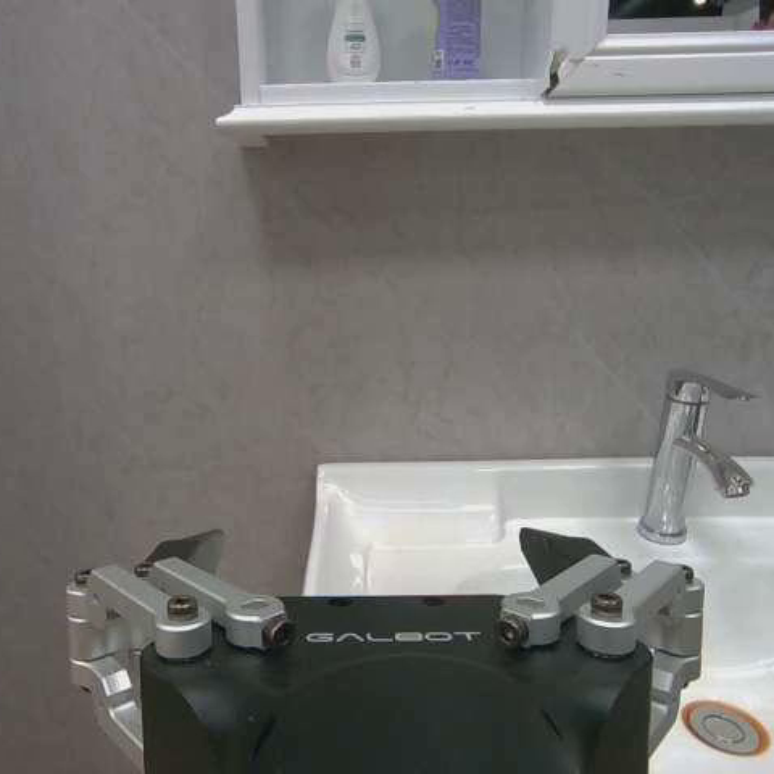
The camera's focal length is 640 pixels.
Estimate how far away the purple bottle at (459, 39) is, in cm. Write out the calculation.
True span ~ 3.9 cm
Opposite edges: (436, 39), (479, 39)
Span in pixels = 479 - 436 = 43 px
Depth = focal length * true span / span in pixels = 640 * 3.9 / 43 = 58.0 cm
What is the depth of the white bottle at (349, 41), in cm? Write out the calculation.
True span ~ 4.4 cm
Opposite edges: (329, 41), (378, 41)
Span in pixels = 378 - 329 = 49 px
Depth = focal length * true span / span in pixels = 640 * 4.4 / 49 = 57.5 cm
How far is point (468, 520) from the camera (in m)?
0.732
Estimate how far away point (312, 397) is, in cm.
76.0
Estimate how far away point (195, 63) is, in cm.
66.6
